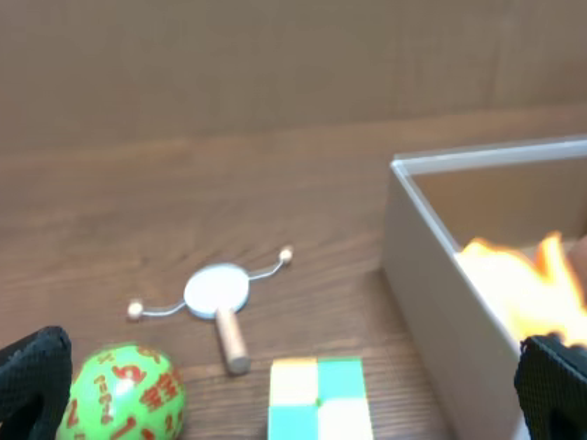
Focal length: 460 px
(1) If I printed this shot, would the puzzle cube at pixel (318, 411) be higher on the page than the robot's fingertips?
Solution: No.
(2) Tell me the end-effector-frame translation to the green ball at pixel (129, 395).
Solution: 0.082 metres to the left / 0.118 metres down / 0.085 metres forward.
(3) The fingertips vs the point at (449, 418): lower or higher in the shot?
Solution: Higher.
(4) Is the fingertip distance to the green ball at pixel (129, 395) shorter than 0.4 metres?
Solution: Yes.
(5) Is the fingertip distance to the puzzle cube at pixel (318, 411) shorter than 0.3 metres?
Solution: Yes.
